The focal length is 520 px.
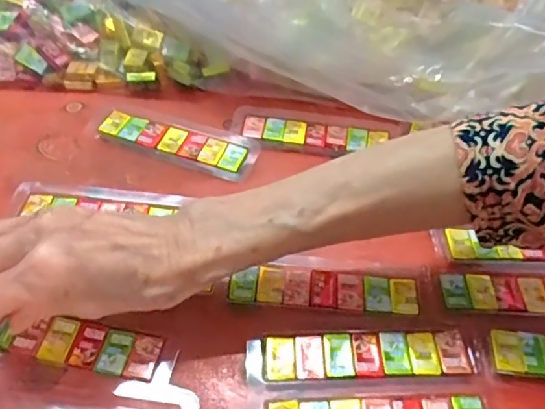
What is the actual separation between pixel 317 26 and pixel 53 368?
29.3cm

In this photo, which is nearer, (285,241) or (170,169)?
(285,241)

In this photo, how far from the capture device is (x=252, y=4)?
392 mm

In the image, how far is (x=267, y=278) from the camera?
1.092 feet

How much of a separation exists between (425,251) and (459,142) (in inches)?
4.49

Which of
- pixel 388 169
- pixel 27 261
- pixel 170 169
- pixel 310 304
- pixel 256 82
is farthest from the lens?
pixel 256 82

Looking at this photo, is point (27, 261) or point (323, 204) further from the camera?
point (323, 204)

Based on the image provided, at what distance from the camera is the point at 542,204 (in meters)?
0.257

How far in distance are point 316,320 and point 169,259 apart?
101 millimetres

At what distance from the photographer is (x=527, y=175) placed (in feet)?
0.821

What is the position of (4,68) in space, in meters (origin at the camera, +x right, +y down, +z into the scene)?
(-0.230, -0.117, 0.447)

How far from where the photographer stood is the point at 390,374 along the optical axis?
0.972ft

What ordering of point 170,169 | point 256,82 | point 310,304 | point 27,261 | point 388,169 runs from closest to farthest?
1. point 27,261
2. point 388,169
3. point 310,304
4. point 170,169
5. point 256,82

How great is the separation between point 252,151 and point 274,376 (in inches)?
7.24

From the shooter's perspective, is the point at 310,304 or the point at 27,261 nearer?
the point at 27,261

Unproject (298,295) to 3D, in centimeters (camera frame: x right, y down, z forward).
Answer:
(1.6, 5.7, 32.7)

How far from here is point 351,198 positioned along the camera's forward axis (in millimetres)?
268

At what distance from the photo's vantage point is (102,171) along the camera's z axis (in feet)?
1.298

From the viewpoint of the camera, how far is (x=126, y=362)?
0.293m

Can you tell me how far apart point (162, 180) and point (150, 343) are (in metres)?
0.138

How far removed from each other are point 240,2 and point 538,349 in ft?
1.026

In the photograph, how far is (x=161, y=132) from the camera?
1.361 feet

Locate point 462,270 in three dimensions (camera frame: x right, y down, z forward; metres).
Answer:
(0.127, 0.044, 0.347)
